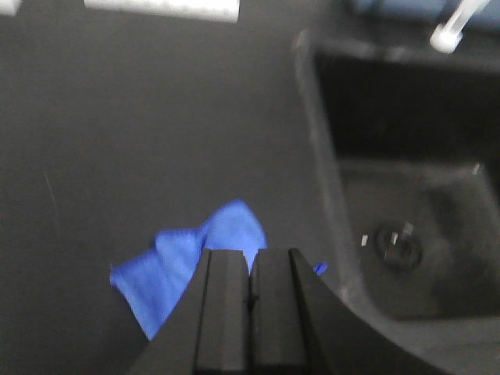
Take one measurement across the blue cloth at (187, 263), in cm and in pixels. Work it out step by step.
Actual size ≈ 13.4 cm
Endpoints: (129, 304), (256, 217)
Size in pixels = sqrt((256 - 129)^2 + (304 - 217)^2) = 154 px
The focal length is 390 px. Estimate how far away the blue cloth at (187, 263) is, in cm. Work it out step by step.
Distance = focal length * actual size / size in pixels = 390 * 13.4 / 154 = 33.9 cm
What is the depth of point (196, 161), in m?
0.431
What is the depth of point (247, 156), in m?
0.449
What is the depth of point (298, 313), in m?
0.091
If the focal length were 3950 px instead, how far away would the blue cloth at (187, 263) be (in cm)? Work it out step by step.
Distance = focal length * actual size / size in pixels = 3950 * 13.4 / 154 = 343.7 cm
